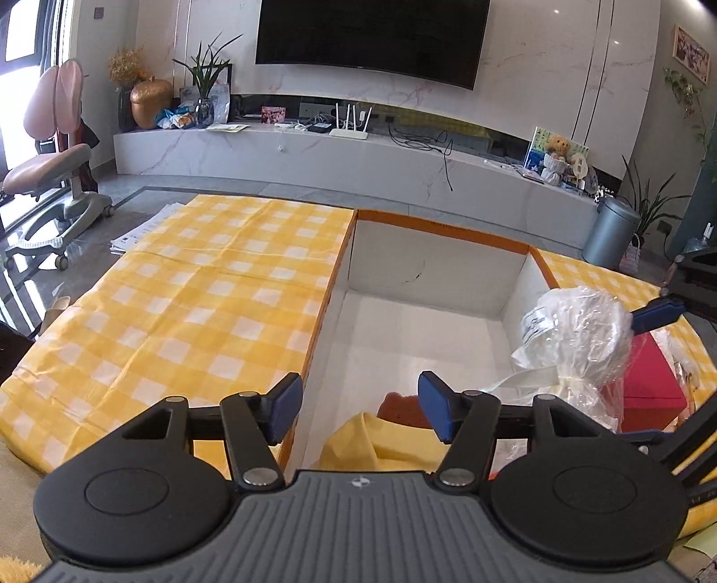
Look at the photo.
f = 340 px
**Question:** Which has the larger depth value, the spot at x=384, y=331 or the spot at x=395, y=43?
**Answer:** The spot at x=395, y=43

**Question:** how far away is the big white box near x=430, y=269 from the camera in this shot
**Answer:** 381 mm

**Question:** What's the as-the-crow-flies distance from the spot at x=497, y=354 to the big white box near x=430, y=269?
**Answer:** 124 mm

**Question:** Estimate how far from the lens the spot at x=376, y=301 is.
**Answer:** 405 mm

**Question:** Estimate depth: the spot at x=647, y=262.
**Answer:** 1745 mm

